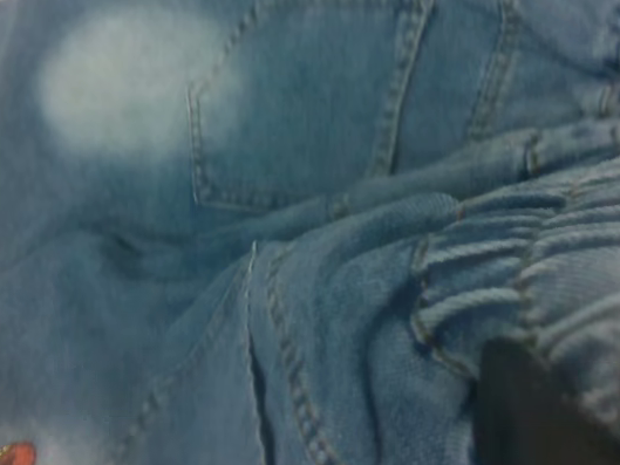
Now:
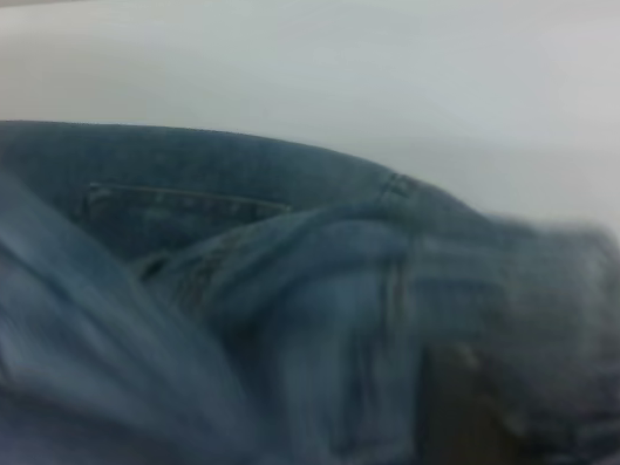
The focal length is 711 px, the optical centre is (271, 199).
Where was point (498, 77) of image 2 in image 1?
out of view
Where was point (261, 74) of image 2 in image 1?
out of view
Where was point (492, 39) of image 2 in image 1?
out of view
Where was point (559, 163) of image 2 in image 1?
out of view
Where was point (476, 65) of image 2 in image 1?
out of view
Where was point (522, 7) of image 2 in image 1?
out of view
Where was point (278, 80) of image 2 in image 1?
out of view
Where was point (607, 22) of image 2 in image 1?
out of view
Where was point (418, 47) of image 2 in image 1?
out of view
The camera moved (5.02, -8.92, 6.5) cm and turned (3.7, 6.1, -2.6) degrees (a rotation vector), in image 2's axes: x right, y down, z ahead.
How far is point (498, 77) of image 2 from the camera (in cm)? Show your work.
Same point in image 1: out of view, so can't triangulate
Estimated depth: about 31.3 cm
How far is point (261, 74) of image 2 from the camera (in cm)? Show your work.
Same point in image 1: out of view, so can't triangulate
Estimated depth: about 37.7 cm
